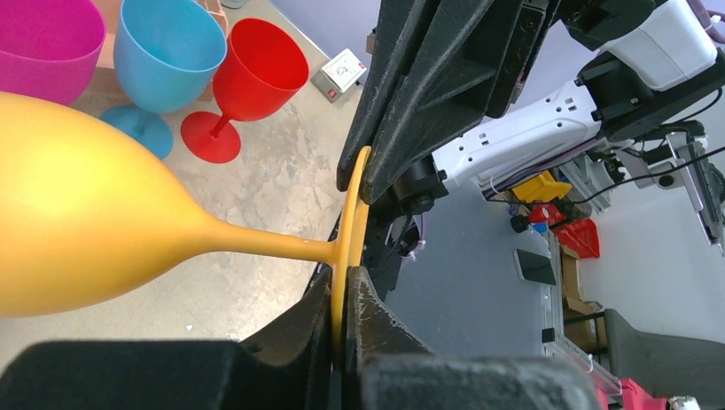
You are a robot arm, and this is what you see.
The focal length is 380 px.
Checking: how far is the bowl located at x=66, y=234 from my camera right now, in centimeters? Depth: 10.9 centimeters.
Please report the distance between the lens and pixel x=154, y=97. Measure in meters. Roughly 0.332 meters from the viewpoint.
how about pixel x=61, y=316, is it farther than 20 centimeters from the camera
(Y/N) Y
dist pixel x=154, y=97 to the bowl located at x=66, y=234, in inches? Best guess: 10.3 inches.
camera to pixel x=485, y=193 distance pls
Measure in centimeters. About 85.3 centimeters from the camera.
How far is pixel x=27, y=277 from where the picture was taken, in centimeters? About 10.6 centimeters.
